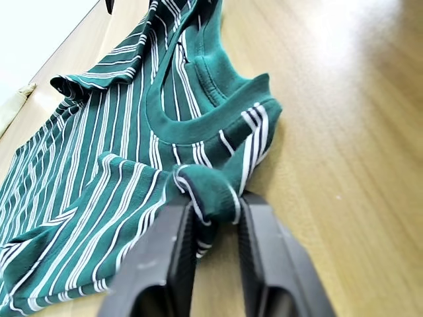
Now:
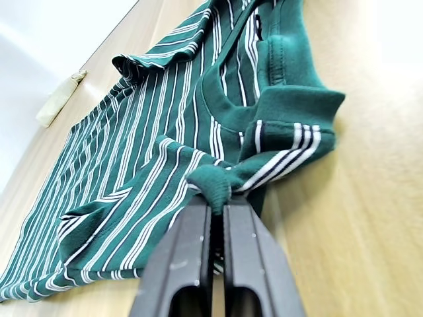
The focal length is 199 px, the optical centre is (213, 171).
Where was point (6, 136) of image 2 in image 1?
out of view
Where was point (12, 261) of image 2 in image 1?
out of view
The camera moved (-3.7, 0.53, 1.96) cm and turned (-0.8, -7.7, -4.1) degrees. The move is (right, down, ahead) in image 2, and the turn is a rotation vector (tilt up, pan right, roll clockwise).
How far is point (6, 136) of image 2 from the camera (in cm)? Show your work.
Same point in image 1: out of view, so can't triangulate
Depth ~ 65.6 cm
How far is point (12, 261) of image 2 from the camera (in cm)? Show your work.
Same point in image 1: out of view, so can't triangulate
Depth ~ 32.1 cm
